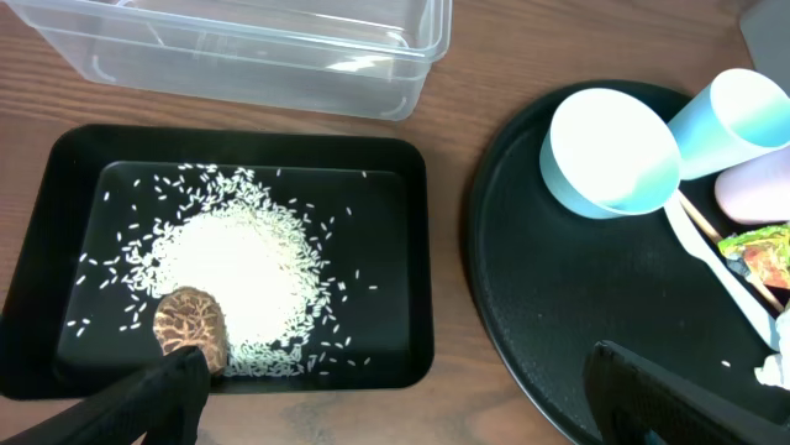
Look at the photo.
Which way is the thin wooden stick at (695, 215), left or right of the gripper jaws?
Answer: Looks like right.
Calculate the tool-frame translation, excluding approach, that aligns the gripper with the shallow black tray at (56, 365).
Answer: Move 23.1 cm left and 13.2 cm down.
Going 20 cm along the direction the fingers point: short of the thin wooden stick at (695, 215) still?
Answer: yes
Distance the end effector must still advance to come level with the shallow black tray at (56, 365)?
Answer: Approx. 12.8 cm.
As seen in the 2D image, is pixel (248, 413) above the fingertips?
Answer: No.
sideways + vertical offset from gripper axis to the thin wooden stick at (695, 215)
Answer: You'd move 28.0 cm right and 8.6 cm down.
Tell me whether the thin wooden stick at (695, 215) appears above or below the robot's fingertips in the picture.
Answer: The thin wooden stick at (695, 215) appears above the robot's fingertips in the picture.
